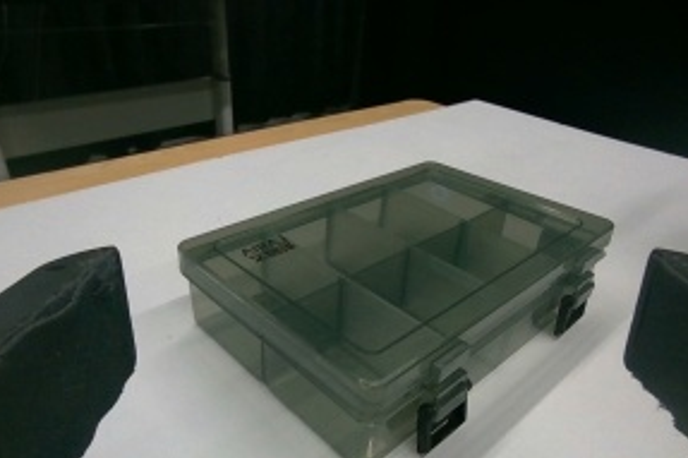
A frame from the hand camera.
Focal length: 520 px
**Question:** Would the box at pixel (298, 284) go between two walls 20 inches apart? Yes or no?
**Answer:** yes

